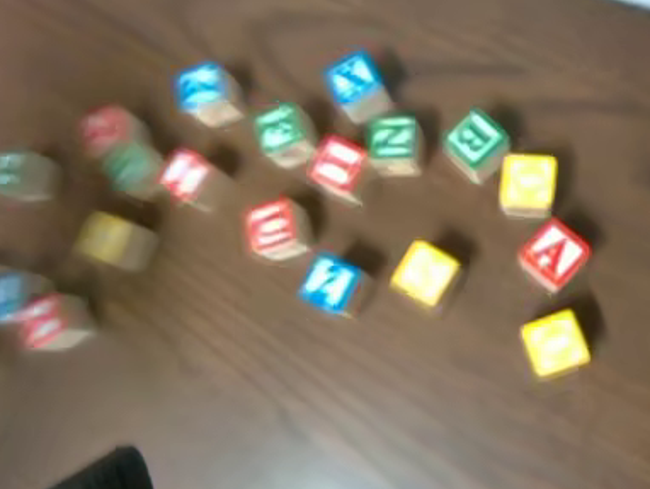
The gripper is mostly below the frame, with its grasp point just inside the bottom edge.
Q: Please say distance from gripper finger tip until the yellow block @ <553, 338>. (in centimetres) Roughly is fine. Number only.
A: 23
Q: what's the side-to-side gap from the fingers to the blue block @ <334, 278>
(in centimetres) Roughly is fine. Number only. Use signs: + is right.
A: -5
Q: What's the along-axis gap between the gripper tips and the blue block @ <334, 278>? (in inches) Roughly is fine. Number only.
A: 9
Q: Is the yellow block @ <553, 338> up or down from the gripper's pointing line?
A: down
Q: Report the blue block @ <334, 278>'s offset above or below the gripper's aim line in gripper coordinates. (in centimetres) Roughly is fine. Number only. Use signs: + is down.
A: 8
